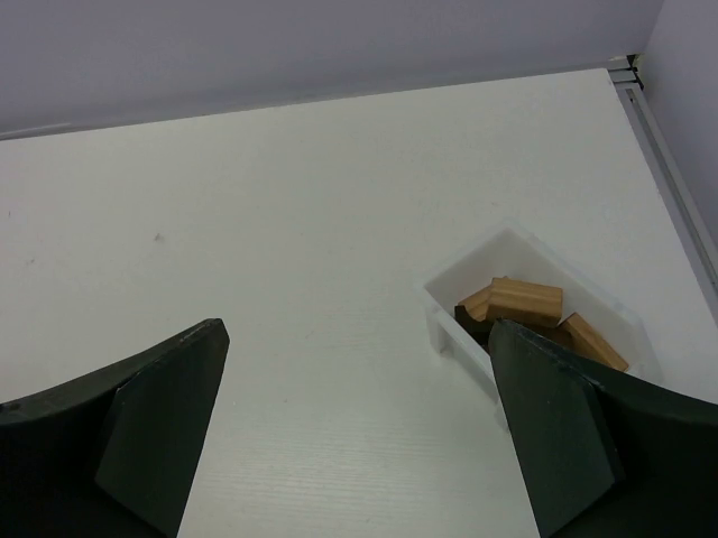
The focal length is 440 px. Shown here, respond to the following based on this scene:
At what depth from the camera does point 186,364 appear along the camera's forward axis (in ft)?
0.39

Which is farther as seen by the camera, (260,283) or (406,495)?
(260,283)

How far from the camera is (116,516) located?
84mm

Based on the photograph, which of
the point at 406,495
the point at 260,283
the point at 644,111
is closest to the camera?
the point at 406,495

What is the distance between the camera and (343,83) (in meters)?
0.71

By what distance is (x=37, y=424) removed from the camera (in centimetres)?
6.5

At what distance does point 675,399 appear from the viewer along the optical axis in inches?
3.10

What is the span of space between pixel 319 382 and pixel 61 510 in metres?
0.37

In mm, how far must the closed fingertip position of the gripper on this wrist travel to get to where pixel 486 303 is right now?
278

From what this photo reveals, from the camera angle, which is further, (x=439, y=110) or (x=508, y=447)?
(x=439, y=110)

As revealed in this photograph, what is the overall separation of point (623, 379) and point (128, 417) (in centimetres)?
10.1

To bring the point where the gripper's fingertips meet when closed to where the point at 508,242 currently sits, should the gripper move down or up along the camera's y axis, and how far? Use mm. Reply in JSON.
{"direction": "up", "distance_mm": 43}

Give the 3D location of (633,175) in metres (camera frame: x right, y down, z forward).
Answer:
(0.318, -0.105, 0.500)

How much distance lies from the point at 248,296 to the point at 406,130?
315 millimetres

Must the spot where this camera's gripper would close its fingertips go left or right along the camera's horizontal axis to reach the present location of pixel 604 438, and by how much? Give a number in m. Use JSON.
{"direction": "right", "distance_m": 0.045}

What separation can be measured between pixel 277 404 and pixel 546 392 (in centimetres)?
36.4

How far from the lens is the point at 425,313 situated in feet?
1.49

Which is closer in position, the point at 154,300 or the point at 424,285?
the point at 424,285

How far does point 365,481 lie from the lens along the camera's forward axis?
37.7 cm

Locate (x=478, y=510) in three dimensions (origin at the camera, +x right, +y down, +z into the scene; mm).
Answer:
(99, 194, 349)

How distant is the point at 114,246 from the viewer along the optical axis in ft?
1.96

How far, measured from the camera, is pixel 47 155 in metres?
0.76

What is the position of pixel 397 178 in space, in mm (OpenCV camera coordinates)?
(55, -113, 567)

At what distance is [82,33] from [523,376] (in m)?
0.82

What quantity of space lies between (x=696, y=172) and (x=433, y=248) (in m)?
0.32

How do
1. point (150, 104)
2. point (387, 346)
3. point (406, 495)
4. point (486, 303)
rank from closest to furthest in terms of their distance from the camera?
point (406, 495) → point (486, 303) → point (387, 346) → point (150, 104)

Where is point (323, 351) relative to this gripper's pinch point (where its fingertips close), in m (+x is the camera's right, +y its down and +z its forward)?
(-0.032, 0.065, 0.303)
